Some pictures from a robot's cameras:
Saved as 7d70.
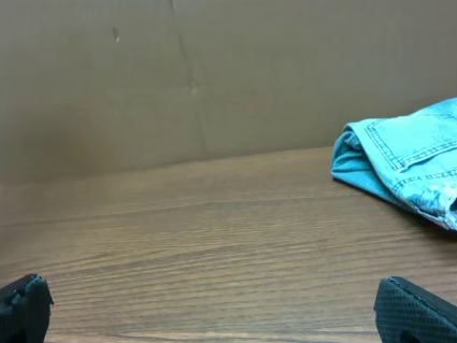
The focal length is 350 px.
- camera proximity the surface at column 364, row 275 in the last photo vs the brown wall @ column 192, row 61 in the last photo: the surface at column 364, row 275 in the last photo
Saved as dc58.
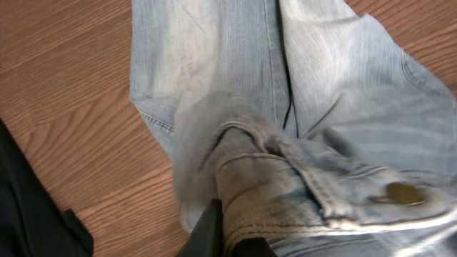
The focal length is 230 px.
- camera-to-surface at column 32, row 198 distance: 29.5 cm
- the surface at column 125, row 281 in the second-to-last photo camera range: 38.7 cm
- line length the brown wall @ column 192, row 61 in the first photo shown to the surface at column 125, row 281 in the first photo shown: 35.6 cm
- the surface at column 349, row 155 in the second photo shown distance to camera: 26.4 cm
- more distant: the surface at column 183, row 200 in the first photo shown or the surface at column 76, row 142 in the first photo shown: the surface at column 76, row 142 in the first photo shown
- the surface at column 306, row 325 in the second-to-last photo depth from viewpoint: 30.2 cm
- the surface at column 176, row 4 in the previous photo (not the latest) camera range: 52.3 cm
